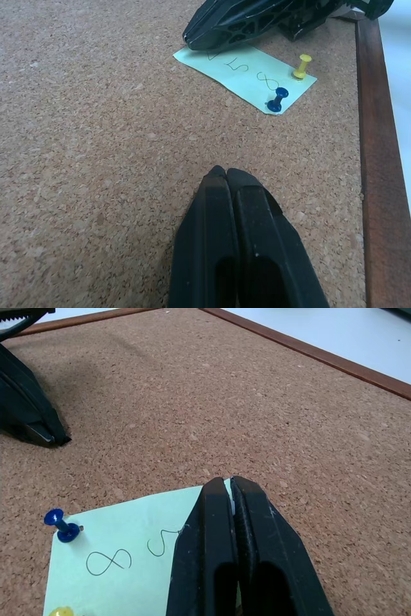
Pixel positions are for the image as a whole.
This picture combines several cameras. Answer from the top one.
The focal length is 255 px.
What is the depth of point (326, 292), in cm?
8.4
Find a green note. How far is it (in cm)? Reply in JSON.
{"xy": [246, 71], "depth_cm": 15.4}
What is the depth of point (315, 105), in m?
0.142
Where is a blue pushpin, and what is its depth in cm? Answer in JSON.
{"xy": [277, 101], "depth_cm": 13.1}
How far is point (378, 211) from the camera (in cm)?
10.3
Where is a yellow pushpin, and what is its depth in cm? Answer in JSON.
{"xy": [302, 66], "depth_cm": 14.8}
